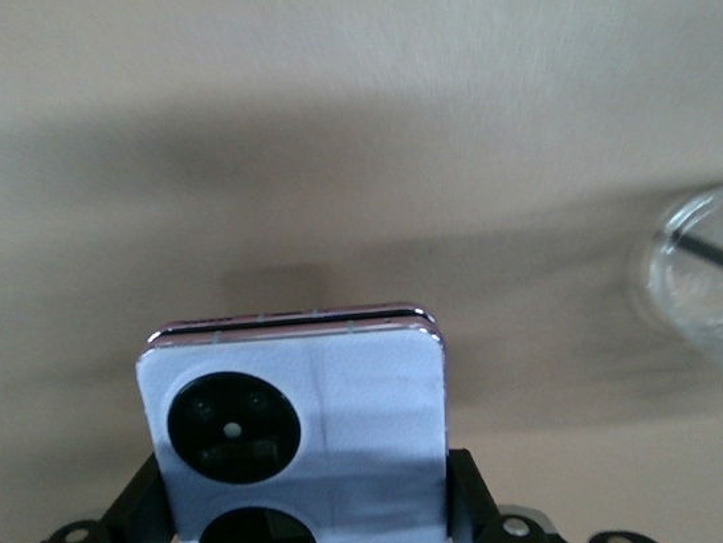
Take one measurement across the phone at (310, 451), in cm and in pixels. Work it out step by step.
Real size ~ 7.6 cm
Opposite edges: (156, 456), (446, 447)
Size in the image = sqrt((446 - 156)**2 + (456 - 447)**2) = 290 px
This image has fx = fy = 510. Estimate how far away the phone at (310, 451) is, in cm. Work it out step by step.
Depth = focal length * real size / size in the image = 510 * 7.6 / 290 = 13.4 cm
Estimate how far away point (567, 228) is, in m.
0.195
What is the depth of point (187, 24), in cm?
17.3
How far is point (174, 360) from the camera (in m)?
0.125
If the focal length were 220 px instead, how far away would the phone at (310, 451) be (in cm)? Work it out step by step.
Depth = focal length * real size / size in the image = 220 * 7.6 / 290 = 5.8 cm
